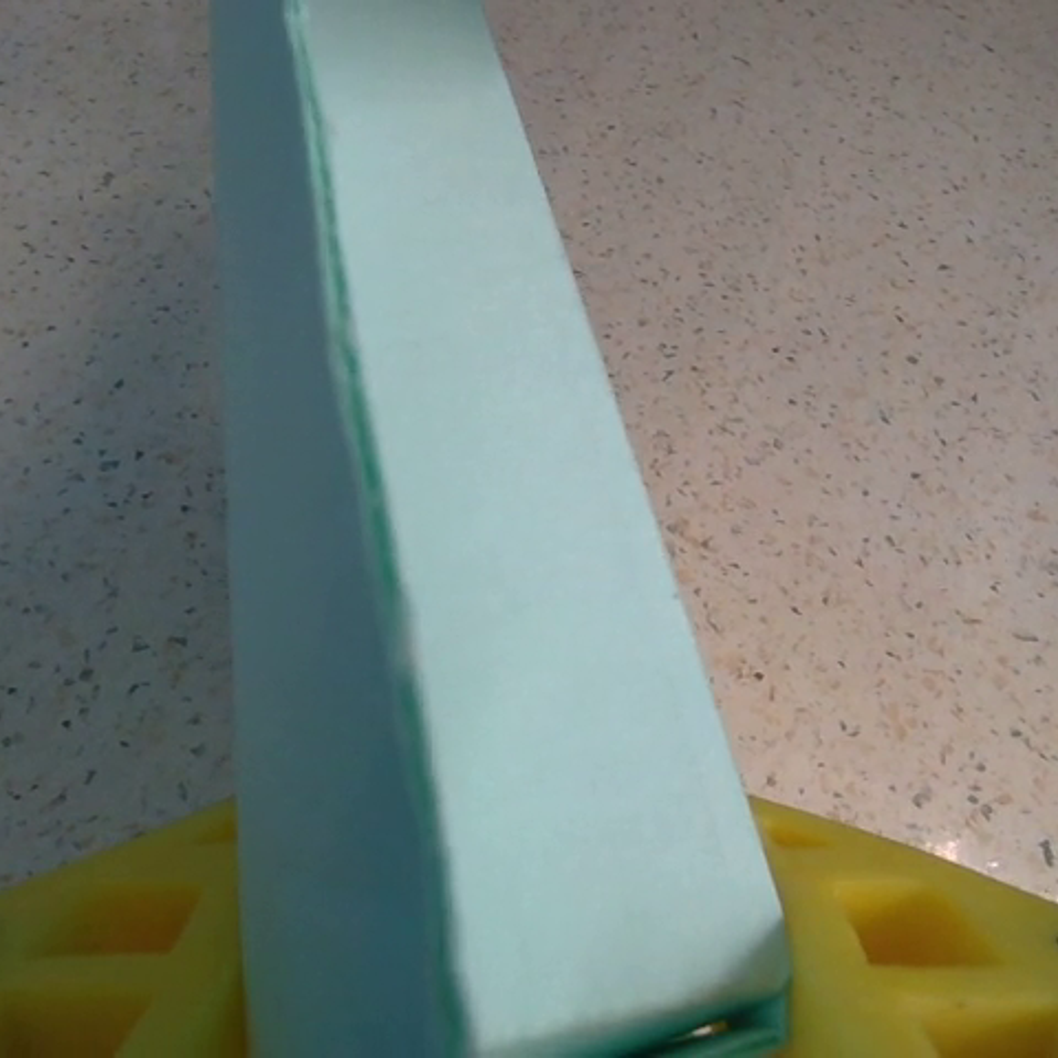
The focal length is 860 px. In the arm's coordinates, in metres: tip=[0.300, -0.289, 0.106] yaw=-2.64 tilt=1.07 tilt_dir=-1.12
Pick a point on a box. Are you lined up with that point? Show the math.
Box: at (457, 552)
Where the gripper would land if lowered straight down: (514, 843)
Gap right in the image ≈ -0.008 m
Gap up in the image ≈ 0.015 m
Image right, in the arm's axes = (cos(yaw), sin(yaw)) = (cos(-2.64), sin(-2.64)) = (-0.877, -0.481)
Image up, in the arm's axes = (-sin(yaw), cos(yaw)) = (0.481, -0.877)
Move = gap right * image right + gap up * image up = -0.008 * (-0.877, -0.481) + 0.015 * (0.481, -0.877) = (0.014, -0.009) m
Goal = tip + move = (0.300, -0.289) + (0.014, -0.009) = (0.314, -0.298) m
Length of the move = sqrt(0.014^2 + (-0.009)^2) = 0.017 m
Lined up (within 0.02 m)? 0.017 < 0.02, so yes
